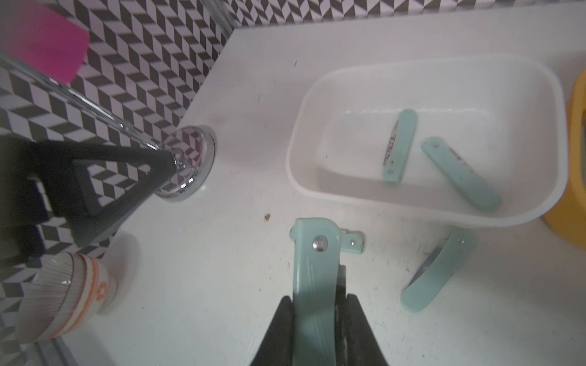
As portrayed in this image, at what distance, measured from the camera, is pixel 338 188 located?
0.901 feet

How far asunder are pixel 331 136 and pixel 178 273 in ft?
1.015

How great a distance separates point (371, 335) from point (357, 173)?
0.726ft

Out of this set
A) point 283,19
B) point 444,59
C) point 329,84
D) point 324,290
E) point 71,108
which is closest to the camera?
point 324,290

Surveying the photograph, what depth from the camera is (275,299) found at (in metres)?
0.254

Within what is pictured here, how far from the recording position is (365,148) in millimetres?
282

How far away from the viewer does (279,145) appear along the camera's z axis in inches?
13.34

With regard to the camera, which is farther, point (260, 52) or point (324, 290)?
point (260, 52)

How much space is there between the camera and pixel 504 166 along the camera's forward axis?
0.712ft

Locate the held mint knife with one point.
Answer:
(313,263)

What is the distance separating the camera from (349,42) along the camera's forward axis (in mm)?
370

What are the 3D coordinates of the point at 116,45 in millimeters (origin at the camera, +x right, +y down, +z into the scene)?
(-355, -256, 398)

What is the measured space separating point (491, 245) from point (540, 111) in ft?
0.403

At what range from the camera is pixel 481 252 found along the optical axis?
201mm

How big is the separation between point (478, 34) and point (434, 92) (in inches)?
5.32

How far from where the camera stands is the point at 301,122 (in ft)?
0.930

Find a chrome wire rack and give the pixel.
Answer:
[190,161]

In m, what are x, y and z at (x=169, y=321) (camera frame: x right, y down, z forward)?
(-0.187, 0.183, 0.297)

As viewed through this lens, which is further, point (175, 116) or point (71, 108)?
point (175, 116)
